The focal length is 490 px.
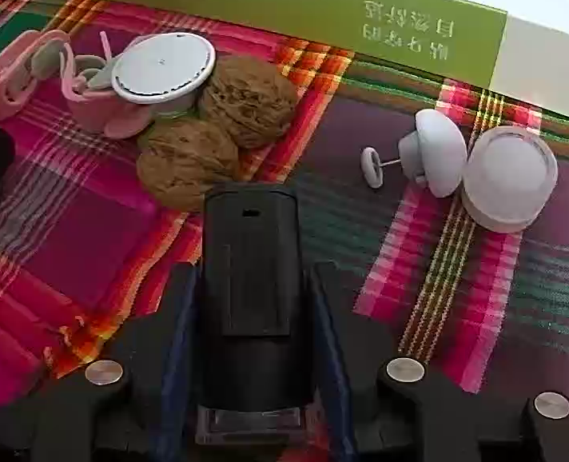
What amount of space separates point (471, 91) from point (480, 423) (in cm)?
12.9

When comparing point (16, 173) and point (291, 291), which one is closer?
point (291, 291)

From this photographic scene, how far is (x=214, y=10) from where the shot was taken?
0.196 meters

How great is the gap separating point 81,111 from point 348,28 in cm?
10.4

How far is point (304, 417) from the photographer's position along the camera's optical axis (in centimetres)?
10.8

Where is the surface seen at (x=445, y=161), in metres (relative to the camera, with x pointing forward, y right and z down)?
(0.129, 0.044, -0.018)

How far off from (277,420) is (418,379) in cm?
3.8

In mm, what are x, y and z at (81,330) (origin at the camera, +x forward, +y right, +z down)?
(131, -57, 30)

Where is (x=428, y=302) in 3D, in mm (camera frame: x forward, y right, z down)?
(128, 39, 20)

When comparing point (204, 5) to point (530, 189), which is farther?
point (204, 5)

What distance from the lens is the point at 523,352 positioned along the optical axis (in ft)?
0.385

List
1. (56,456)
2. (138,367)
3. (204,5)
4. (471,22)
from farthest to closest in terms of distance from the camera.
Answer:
(204,5)
(471,22)
(138,367)
(56,456)

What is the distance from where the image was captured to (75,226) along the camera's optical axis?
0.151 meters

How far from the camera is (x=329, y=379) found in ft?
0.288

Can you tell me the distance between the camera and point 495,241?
135 mm

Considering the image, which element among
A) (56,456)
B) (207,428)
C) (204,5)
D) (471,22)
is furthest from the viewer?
(204,5)

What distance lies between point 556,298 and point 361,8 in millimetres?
118

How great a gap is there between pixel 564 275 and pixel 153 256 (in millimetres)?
121

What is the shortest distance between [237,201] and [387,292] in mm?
47

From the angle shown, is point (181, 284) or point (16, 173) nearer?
point (181, 284)

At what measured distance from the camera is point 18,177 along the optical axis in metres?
0.164

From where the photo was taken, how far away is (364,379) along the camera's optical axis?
0.081m

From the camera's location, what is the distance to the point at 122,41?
0.659 ft
